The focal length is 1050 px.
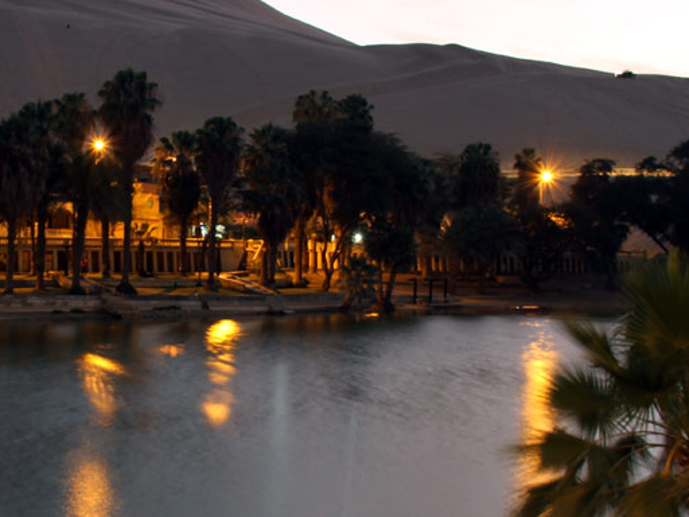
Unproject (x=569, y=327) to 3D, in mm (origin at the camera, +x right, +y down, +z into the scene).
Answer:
(1782, 547, 8184)

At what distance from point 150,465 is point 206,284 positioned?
48750mm

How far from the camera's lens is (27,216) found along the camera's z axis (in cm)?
6106

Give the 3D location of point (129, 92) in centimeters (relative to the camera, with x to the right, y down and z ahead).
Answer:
(-1210, -940, 6097)

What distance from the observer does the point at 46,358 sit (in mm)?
39461

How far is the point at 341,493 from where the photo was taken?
1866cm

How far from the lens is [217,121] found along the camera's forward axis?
2527 inches

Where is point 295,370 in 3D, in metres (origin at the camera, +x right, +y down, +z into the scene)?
(-1.73, 4.00, 37.46)

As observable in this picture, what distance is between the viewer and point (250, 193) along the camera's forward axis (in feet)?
217

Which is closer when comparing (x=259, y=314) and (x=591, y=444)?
(x=591, y=444)

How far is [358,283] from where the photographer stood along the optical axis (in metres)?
65.7

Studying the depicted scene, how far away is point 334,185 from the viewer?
7392 centimetres

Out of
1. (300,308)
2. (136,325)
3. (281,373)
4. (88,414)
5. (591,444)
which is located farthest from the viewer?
(300,308)

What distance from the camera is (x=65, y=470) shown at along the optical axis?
20.4m

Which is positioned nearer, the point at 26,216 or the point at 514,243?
the point at 26,216

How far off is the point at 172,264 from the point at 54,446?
192ft

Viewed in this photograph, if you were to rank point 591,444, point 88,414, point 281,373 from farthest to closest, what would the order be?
point 281,373 → point 88,414 → point 591,444

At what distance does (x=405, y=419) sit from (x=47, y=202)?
38.8 metres

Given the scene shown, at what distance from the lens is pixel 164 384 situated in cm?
3319

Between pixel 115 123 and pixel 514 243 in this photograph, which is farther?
pixel 514 243

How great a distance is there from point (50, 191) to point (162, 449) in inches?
1599

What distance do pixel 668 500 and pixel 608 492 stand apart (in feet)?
1.60

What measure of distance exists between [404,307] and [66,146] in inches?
951
